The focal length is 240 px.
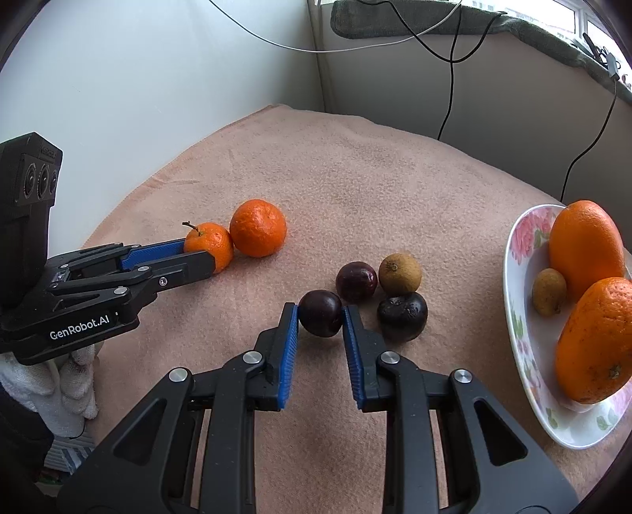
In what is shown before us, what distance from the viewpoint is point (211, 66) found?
25.1cm

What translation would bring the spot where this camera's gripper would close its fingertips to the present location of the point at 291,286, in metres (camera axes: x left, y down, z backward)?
(0.018, -0.013, -0.026)

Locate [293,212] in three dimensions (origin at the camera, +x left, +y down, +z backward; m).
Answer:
(0.019, -0.030, -0.197)

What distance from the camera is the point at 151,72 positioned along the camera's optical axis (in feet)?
0.623

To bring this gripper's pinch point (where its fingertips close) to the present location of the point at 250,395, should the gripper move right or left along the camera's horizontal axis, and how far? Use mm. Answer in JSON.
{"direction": "left", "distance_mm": 22}

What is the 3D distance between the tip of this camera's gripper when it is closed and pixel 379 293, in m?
0.039

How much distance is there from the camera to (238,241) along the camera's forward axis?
6.36 inches

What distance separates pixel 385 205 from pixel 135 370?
230 mm

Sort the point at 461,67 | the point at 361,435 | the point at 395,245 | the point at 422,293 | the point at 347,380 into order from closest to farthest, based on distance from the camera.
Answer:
the point at 361,435, the point at 347,380, the point at 422,293, the point at 395,245, the point at 461,67

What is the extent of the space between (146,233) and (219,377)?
0.701ft

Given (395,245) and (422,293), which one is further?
(395,245)

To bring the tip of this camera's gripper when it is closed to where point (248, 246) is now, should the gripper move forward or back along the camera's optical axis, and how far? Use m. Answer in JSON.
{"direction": "forward", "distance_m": 0.032}

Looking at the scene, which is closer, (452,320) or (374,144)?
(452,320)

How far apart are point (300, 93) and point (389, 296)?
44.3cm

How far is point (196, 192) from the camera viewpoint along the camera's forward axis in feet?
0.785

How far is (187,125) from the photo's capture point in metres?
0.279

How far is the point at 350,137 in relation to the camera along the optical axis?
257 mm

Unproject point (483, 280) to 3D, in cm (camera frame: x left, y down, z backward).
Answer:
(-11.1, 2.1, -13.4)

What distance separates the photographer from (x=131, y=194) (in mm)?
251

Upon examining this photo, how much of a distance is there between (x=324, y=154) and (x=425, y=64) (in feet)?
0.821

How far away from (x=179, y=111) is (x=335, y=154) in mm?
228

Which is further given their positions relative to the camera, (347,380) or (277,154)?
(277,154)

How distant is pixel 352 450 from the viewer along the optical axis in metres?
0.088

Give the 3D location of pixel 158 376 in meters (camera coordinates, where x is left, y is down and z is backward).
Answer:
(0.106, 0.084, -0.120)

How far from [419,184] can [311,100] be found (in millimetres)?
367

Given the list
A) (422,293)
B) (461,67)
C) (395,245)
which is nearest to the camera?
(422,293)

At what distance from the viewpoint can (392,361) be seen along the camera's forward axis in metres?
0.076
